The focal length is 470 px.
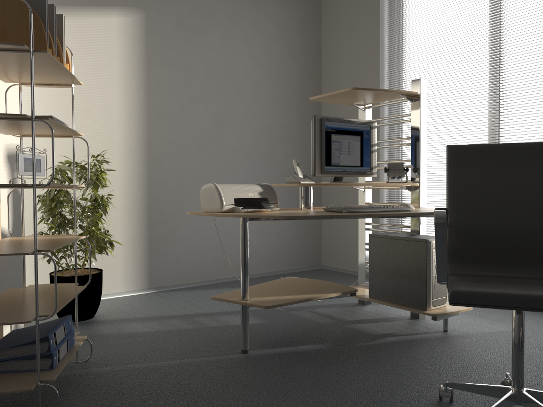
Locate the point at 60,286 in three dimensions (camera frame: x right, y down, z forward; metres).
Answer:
(-1.04, 0.41, 2.31)

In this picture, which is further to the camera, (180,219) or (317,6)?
(317,6)

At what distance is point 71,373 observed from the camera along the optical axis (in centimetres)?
220

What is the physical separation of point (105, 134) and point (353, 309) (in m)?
2.31

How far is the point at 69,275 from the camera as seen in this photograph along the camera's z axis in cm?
308

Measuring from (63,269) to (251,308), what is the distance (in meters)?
1.28

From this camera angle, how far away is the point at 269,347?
2.54 m

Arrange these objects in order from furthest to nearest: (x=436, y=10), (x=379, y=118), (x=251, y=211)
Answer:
(x=436, y=10), (x=379, y=118), (x=251, y=211)

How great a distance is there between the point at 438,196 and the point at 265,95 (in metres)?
1.88

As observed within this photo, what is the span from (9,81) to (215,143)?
7.15ft

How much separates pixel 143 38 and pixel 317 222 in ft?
8.17

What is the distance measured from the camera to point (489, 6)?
3.59m

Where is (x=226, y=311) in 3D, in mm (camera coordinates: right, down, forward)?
(-317, 758, 3286)

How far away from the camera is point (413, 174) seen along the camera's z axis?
121 inches

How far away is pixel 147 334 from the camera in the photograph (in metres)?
2.79

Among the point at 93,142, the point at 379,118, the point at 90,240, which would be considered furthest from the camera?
the point at 93,142

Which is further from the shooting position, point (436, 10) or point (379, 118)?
point (436, 10)

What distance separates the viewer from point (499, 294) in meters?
1.45

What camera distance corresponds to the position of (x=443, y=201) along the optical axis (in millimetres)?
3960

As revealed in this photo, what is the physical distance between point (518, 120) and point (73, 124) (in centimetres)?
311

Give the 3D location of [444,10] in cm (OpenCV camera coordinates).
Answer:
(149, -165, 404)

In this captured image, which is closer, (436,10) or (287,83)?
(436,10)

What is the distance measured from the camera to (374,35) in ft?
14.5
